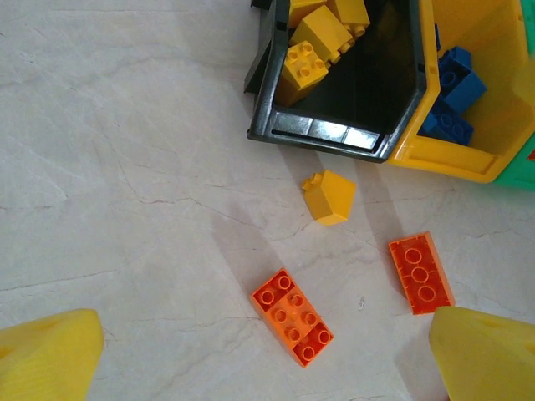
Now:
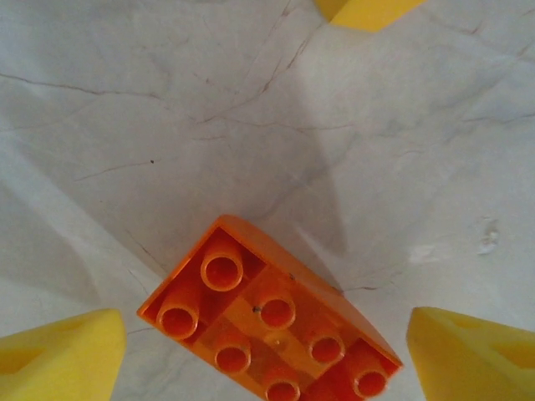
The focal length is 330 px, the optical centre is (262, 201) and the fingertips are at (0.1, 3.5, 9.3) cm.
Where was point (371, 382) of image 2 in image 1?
[324, 336]
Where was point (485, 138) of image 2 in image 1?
[358, 265]
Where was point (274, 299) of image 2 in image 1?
[297, 295]
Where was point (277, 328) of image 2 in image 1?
[298, 305]
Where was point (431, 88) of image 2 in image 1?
[342, 246]
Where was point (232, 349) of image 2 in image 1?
[281, 314]
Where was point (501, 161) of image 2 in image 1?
[364, 275]
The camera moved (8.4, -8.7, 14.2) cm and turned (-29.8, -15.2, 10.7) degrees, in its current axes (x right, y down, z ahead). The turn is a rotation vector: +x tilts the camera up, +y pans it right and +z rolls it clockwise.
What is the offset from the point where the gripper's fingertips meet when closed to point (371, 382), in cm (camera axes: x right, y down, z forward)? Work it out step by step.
In image 1: (324, 336)
Lens distortion: small
With the camera's turn undone = (324, 336) rotated by (29.8, 15.2, -10.7) degrees = (425, 138)
Shift in y = 138 - 382 = -244 px
Pixels from centre = 138 - 201 = -63 px
Depth = (focal length * move down - pixels from centre * move ahead) / shift = (330 * (-8.7) - (-63) * 14.2) / (-244) = (-2871 - (-894.6)) / (-244) = -1976.4 / (-244) = 8.1 cm
Right of the camera = (x - centre x) * depth / focal length = (371 - 262) * 8.1 / 330 = 2.7 cm
Down from the camera = (y - centre y) * depth / focal length = (382 - 201) * 8.1 / 330 = 4.4 cm
From the fingertips = (right, down, depth) - fingertips = (2.7, 4.4, 8.1) - (0.1, 3.5, 9.3) = (2.6, 0.9, -1.2) cm
If I closed now, would that point be between the fingertips? maybe
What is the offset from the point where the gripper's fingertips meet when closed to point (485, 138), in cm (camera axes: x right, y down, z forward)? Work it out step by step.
In image 1: (358, 265)
Lens distortion: small
With the camera's turn undone = (358, 265) rotated by (29.8, 15.2, -10.7) degrees = (469, 52)
Shift in y = 52 - 138 = -86 px
Pixels from centre = 52 - 201 = -149 px
Depth = (focal length * move down - pixels from centre * move ahead) / shift = (330 * (-8.7) - (-149) * 14.2) / (-86) = (-2871 - (-2115.8)) / (-86) = -755.2 / (-86) = 8.8 cm
Right of the camera = (x - centre x) * depth / focal length = (485 - 262) * 8.8 / 330 = 5.9 cm
Down from the camera = (y - centre y) * depth / focal length = (138 - 201) * 8.8 / 330 = -1.7 cm
From the fingertips = (right, down, depth) - fingertips = (5.9, -1.7, 8.8) - (0.1, 3.5, 9.3) = (5.8, -5.2, -0.5) cm
If I closed now, would that point be between the fingertips? no
